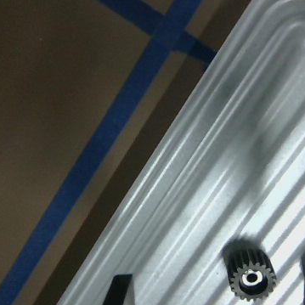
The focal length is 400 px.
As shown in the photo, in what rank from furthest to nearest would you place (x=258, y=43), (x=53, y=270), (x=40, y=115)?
(x=53, y=270), (x=40, y=115), (x=258, y=43)

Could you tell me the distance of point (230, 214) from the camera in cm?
18.1

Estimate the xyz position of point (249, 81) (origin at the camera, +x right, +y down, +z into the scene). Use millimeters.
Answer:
(41, -30, 164)

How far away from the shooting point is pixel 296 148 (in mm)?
170

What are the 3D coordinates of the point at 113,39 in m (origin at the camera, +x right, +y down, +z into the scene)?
(-0.016, -0.047, 0.167)

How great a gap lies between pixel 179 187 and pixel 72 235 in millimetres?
57

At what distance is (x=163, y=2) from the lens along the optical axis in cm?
16.1

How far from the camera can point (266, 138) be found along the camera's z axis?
17.0cm

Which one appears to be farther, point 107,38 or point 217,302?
point 217,302

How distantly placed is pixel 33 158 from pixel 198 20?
95 millimetres

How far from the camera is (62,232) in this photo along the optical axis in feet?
0.63

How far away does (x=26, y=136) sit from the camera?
0.18 m

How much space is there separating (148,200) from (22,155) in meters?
0.06

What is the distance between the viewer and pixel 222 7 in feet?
0.52

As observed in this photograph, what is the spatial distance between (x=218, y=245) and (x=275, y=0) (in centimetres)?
11.1

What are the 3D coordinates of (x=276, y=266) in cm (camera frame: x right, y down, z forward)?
(6.0, 5.5, 18.6)

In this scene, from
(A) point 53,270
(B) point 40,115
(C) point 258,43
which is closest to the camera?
(C) point 258,43

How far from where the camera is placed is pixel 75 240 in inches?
7.63

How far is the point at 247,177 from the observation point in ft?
0.58

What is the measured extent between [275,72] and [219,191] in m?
0.06

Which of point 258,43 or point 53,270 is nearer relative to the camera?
point 258,43

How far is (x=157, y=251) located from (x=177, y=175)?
40mm

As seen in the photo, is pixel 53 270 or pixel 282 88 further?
pixel 53 270
